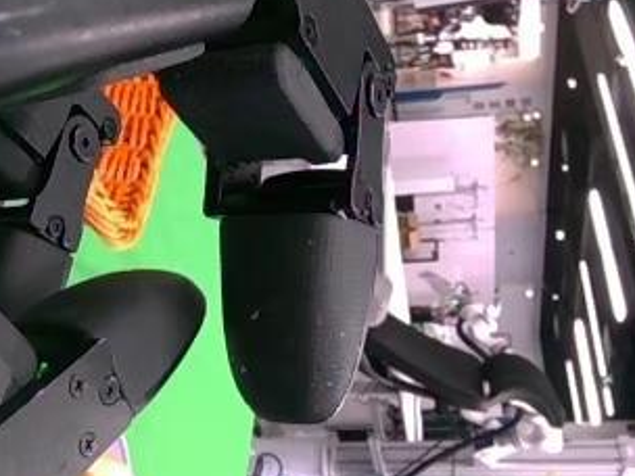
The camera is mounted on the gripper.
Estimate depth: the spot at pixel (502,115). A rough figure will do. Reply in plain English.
Looks like 5.9 m.
